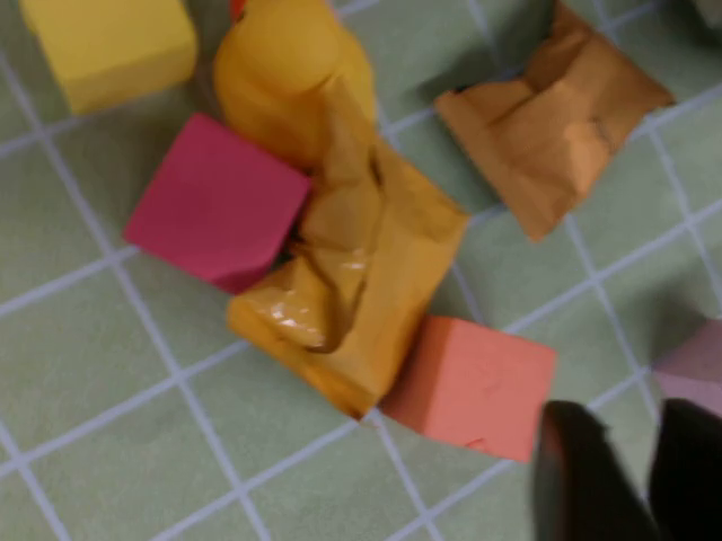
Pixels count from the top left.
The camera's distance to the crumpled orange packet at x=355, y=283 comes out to 18 cm.
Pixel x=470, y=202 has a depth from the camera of 24 cm.
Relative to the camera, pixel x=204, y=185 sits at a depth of 18 cm.
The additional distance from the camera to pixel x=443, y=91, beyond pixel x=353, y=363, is 5 cm.
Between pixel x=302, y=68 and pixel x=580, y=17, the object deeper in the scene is pixel x=580, y=17.
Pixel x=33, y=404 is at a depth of 20 cm.
